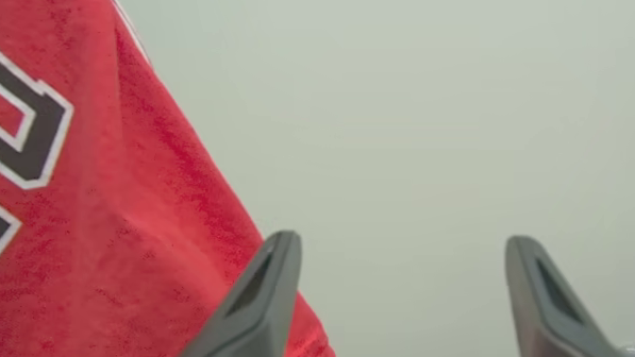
In this image, the depth of the surface at (x=414, y=134) is roughly 67.1 cm.
The surface at (x=399, y=140) appears at a camera distance of 67.9 cm.
From the viewpoint of this photo, the surface at (x=330, y=15) is 67.1 cm away.
